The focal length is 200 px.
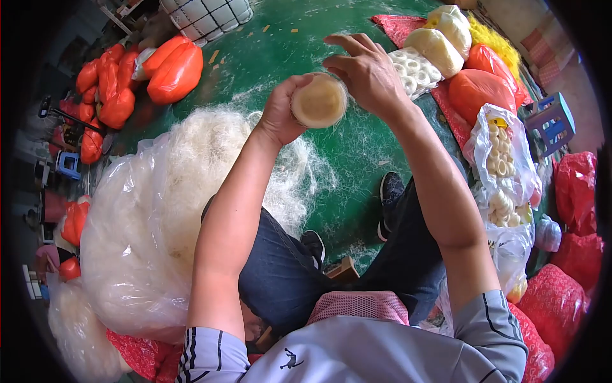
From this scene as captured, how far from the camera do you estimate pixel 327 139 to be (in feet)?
2.867

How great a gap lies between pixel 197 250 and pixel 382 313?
1.119 ft

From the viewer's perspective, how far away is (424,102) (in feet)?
2.759

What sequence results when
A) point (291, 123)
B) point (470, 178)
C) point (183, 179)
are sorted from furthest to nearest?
point (470, 178), point (183, 179), point (291, 123)

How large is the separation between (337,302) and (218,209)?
27.3cm

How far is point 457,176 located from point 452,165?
0.017m

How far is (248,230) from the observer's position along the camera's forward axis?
285mm

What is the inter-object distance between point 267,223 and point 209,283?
0.580 feet

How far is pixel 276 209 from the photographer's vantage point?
69.9cm

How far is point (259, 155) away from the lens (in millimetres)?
298

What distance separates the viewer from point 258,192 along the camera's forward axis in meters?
0.303

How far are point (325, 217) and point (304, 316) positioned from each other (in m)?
0.497

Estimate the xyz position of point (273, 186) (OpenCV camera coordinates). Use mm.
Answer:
(-138, -22, 723)

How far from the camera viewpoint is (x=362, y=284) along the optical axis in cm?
41.2

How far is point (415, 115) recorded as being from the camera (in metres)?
0.225

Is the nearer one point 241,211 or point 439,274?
point 241,211

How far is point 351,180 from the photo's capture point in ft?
2.740

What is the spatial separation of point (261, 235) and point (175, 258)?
38.6cm

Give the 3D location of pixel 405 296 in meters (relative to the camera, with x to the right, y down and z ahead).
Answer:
(0.194, 0.212, 0.326)

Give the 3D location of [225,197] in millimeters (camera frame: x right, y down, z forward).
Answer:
(-126, 7, 272)

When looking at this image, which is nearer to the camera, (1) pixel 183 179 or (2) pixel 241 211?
(2) pixel 241 211

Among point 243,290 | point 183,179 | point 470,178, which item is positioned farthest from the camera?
point 470,178
